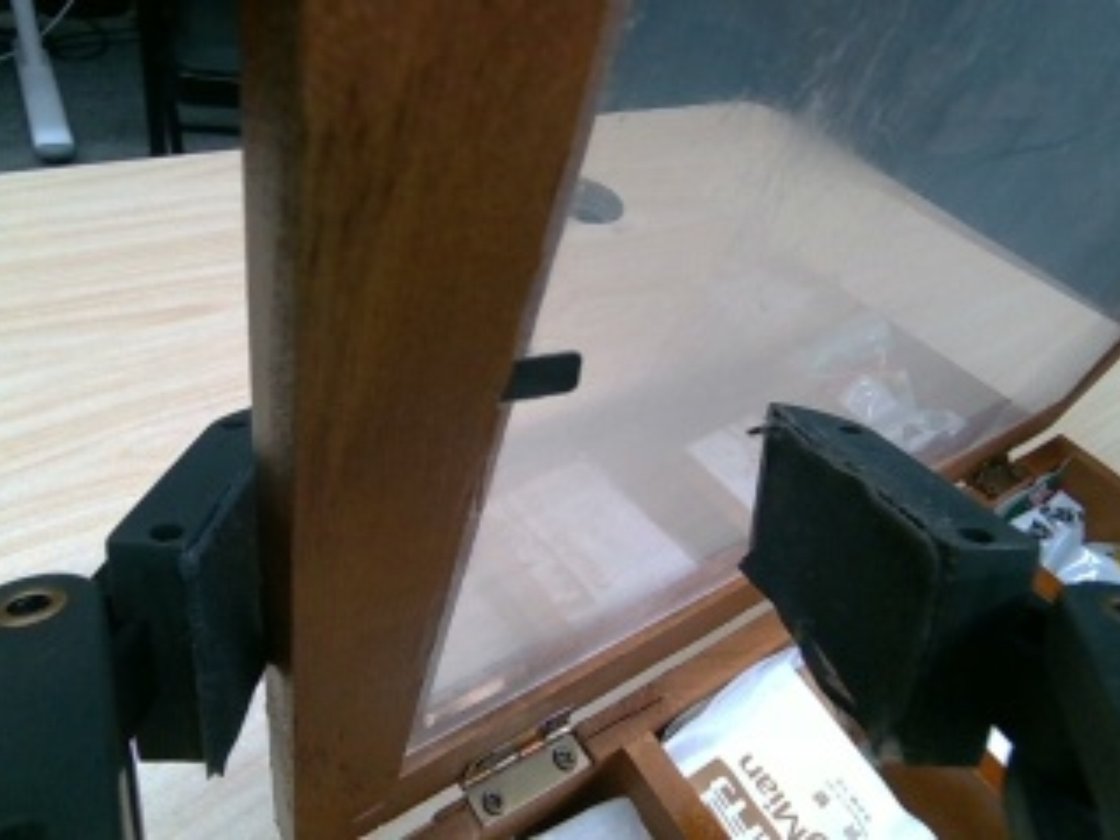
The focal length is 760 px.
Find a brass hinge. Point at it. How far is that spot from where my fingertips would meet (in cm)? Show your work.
Where the fingertips would meet: pixel (533, 470), depth ≈ 11.4 cm
Brass hinge: pixel (537, 761), depth ≈ 13.9 cm
Ahead = object depth - fingertip depth = 13.9 - 11.4 = 2.5 cm
Right of the fingertips ≈ 0.3 cm
Down from the fingertips ≈ 5.5 cm
Straight-line distance = √(ahead² + right² + down²) = √(2.5² + 0.3² + 5.5²) = 6.0 cm
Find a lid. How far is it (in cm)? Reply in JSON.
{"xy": [887, 190], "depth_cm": 8.6}
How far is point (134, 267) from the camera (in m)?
0.295
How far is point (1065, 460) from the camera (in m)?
0.235
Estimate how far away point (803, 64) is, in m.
0.065
